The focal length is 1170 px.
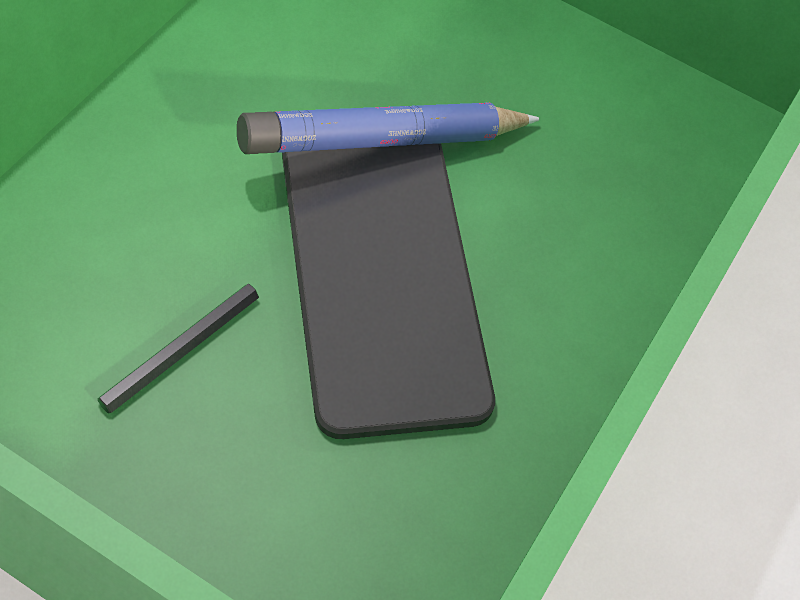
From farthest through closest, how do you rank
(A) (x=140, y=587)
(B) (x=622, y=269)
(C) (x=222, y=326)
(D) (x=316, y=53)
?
1. (D) (x=316, y=53)
2. (B) (x=622, y=269)
3. (C) (x=222, y=326)
4. (A) (x=140, y=587)

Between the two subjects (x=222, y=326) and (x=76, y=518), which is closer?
(x=76, y=518)

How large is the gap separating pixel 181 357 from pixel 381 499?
10.1 centimetres

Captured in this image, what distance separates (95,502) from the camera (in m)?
0.445

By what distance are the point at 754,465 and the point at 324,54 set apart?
0.281 metres

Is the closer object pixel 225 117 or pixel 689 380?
pixel 689 380

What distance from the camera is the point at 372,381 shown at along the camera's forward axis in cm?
47.6

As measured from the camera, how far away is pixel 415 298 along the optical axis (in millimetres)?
498

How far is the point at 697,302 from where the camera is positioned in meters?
0.381

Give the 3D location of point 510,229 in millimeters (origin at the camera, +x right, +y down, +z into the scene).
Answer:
(51, -32, 533)

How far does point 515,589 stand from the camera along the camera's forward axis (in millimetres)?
324

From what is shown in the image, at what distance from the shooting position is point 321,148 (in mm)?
511

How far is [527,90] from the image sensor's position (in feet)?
1.896

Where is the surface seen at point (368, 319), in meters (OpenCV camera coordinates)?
(-0.013, 0.008, 0.491)

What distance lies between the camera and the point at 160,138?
53.9cm

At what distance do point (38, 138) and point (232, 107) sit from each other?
0.090 meters

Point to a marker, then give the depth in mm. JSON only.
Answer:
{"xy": [374, 127], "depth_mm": 515}

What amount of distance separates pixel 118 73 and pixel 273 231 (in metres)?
0.116
